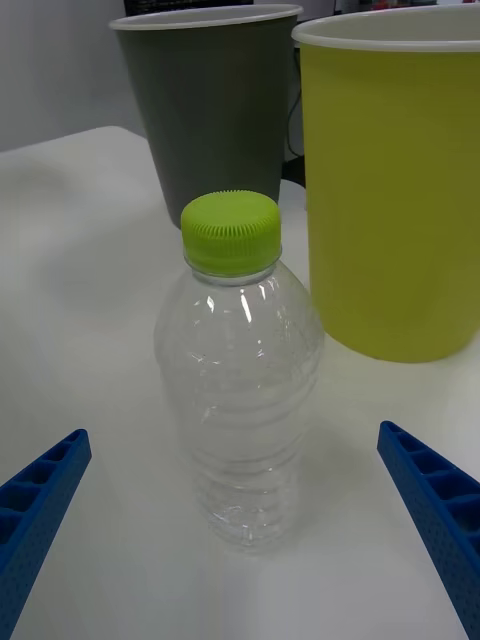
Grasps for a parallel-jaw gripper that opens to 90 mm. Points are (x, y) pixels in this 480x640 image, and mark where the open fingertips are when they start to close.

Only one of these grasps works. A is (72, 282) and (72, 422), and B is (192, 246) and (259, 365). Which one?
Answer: B

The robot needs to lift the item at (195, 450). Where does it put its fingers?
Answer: [[155, 324], [317, 267]]

